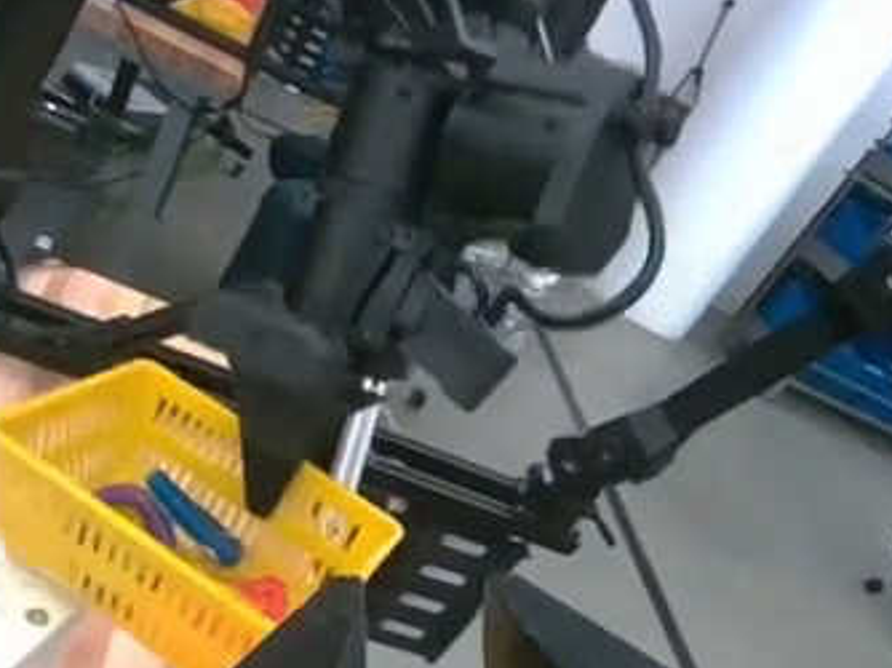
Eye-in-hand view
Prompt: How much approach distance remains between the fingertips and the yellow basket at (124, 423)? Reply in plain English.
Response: About 29.8 cm.

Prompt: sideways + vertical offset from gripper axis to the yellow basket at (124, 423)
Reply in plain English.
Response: It's 12.1 cm left and 7.1 cm down in the gripper's frame.

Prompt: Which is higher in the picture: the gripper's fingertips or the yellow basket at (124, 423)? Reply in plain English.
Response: The yellow basket at (124, 423) is higher in the picture.

